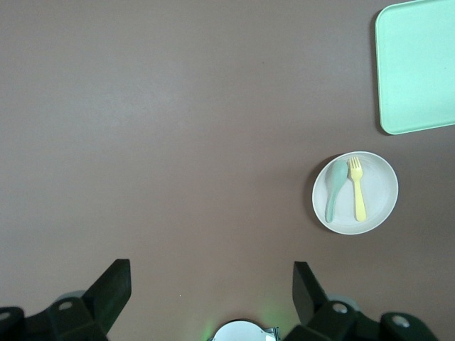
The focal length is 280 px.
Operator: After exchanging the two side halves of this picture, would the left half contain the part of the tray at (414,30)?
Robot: yes
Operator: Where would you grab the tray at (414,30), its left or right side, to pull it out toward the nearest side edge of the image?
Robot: right
